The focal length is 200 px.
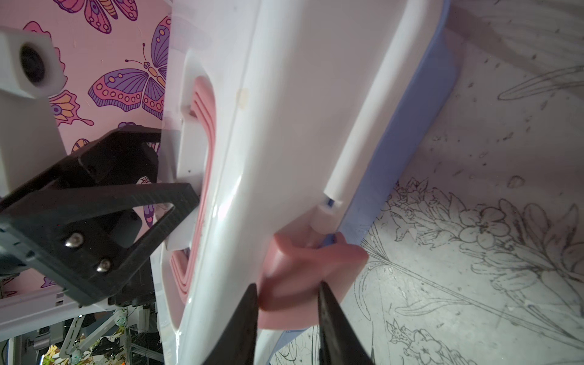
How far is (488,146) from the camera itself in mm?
114

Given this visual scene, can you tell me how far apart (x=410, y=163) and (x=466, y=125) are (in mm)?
35

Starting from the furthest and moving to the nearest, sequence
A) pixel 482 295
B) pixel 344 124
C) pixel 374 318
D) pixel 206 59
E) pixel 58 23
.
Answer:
pixel 58 23, pixel 374 318, pixel 482 295, pixel 206 59, pixel 344 124

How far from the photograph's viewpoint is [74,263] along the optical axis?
0.365 ft

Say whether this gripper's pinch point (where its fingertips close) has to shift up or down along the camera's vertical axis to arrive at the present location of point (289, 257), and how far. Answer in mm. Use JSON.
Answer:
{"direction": "up", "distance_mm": 21}

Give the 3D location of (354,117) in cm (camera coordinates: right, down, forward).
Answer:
(2.3, -2.0, 7.0)

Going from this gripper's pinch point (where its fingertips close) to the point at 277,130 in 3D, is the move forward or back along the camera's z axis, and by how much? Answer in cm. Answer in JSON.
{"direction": "back", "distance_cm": 3.2}

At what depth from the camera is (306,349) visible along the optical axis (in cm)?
22.0

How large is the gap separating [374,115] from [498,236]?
0.353 ft

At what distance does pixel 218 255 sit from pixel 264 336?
5.1 cm

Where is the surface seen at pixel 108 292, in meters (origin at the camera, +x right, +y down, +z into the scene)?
(-0.109, 0.064, 0.124)

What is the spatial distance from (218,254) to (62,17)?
67.9cm

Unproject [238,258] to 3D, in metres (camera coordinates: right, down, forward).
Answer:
(-0.021, 0.032, 0.089)

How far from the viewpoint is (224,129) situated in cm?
7.5

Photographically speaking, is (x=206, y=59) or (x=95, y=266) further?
(x=95, y=266)

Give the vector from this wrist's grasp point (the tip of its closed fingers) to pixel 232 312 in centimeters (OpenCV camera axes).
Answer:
(-2.8, 1.1, 0.7)

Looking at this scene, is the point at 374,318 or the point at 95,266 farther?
the point at 374,318

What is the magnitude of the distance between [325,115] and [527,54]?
0.402 ft

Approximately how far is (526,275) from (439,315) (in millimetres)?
51

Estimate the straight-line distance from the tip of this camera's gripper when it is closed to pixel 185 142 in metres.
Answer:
0.104

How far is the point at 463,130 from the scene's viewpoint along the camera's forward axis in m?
0.122

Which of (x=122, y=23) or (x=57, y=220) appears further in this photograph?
(x=122, y=23)

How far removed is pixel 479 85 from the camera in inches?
4.59

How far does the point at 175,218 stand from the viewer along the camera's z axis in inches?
5.22

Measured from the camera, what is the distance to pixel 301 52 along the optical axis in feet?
0.179

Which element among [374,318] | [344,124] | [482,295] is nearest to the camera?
[344,124]

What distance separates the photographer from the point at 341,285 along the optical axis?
0.320 ft
